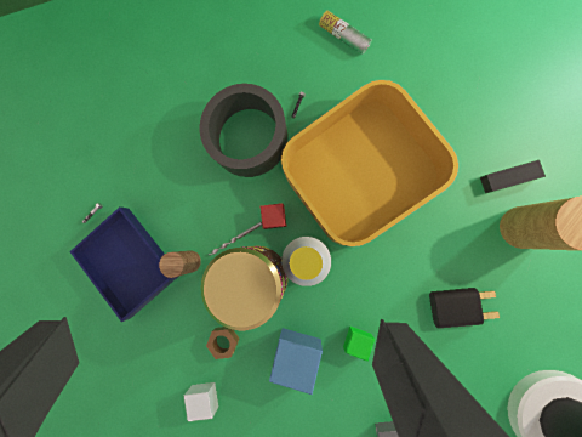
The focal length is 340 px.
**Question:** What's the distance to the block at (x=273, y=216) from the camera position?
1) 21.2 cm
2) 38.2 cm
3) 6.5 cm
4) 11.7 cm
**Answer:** 2)

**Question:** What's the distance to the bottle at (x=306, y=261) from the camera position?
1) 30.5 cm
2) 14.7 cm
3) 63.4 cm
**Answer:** 1)

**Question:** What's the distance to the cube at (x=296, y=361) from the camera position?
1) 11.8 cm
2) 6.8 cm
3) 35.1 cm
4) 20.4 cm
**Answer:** 3)

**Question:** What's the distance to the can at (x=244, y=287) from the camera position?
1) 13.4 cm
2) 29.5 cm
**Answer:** 2)

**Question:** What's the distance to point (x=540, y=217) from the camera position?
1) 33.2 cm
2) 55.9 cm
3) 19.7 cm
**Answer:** 1)

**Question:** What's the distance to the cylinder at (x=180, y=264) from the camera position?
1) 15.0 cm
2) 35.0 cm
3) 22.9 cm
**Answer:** 2)

